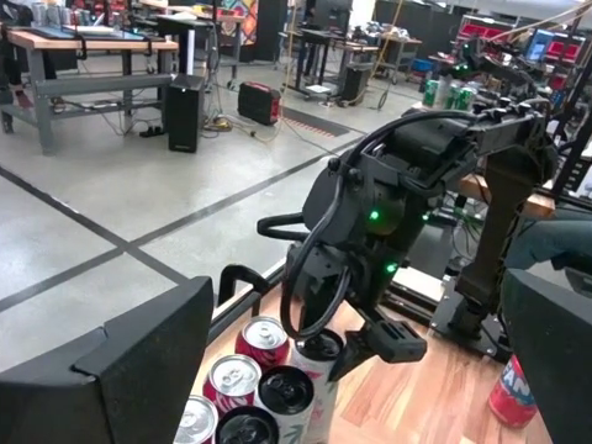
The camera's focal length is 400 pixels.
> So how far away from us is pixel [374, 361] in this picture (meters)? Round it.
Pixel [374, 361] sits 0.69 meters from the camera.
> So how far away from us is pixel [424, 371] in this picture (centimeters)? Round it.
Pixel [424, 371] has a depth from the camera of 69 centimeters.
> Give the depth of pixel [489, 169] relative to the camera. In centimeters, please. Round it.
The distance from the camera to pixel [489, 169] is 56 centimeters.
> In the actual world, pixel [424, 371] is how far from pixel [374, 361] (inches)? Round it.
The estimated distance from pixel [374, 361] to pixel [424, 371] is 4 inches.
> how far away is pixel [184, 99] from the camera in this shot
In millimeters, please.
The estimated depth of pixel [184, 99] from the camera is 3517 millimeters.
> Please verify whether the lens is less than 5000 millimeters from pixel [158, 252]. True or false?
True.
